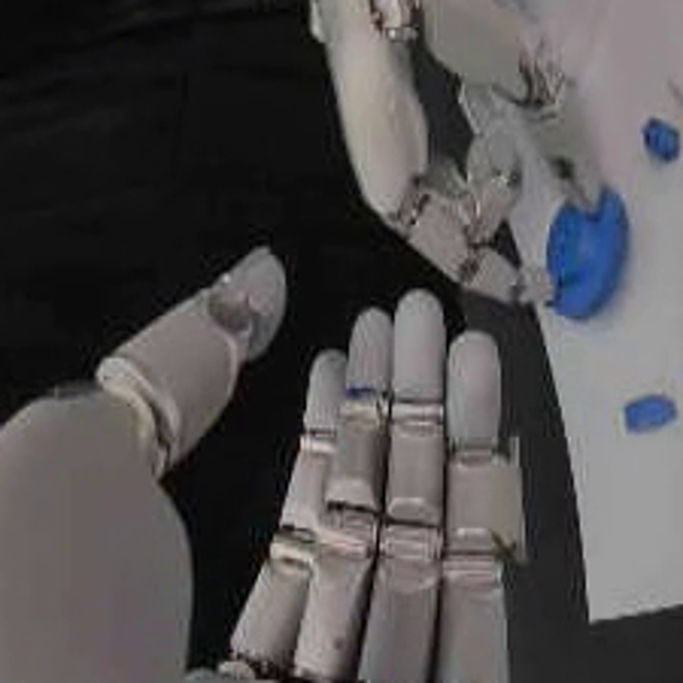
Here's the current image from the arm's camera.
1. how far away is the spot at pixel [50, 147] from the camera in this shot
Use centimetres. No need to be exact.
The spot at pixel [50, 147] sits about 87cm away.
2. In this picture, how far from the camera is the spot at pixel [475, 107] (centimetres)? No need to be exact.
Maybe 40cm.
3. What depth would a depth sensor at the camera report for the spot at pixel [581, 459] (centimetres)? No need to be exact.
26cm.
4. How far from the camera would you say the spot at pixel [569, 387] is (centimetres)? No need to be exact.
The spot at pixel [569, 387] sits about 28cm away.
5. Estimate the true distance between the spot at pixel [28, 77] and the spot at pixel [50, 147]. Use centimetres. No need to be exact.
Around 51cm.
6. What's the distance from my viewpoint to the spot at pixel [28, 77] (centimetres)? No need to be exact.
109cm from the camera.
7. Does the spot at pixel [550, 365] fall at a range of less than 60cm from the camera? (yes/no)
yes
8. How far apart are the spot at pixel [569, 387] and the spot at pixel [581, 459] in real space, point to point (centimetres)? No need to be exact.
About 4cm.
